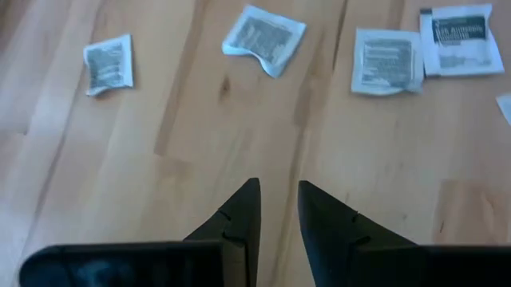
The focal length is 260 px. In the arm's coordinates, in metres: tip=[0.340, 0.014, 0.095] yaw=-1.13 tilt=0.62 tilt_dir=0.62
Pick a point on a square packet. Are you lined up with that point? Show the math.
Square packet: at (387, 59)
Going straight down, the gripper lands at: (287, 200)
Error right in the picture ≈ 0.080 m
Error up in the picture ≈ 0.104 m
Picture right, in the arm's axes = (cos(yaw), sin(yaw)) = (cos(-1.13), sin(-1.13)) = (0.427, -0.904)
Picture up, in the arm's axes = (-sin(yaw), cos(yaw)) = (0.904, 0.427)
Move = error right × picture right + error up × picture up = 0.080 × (0.427, -0.904) + 0.104 × (0.904, 0.427) = (0.128, -0.028) m
Target = tip + move = (0.340, 0.014) + (0.128, -0.028) = (0.468, -0.014) m
Distance to move = √(0.128² + (-0.028)²) = 0.131 m
Lined up (within 0.02 m)? 0.131 ≥ 0.02, so no
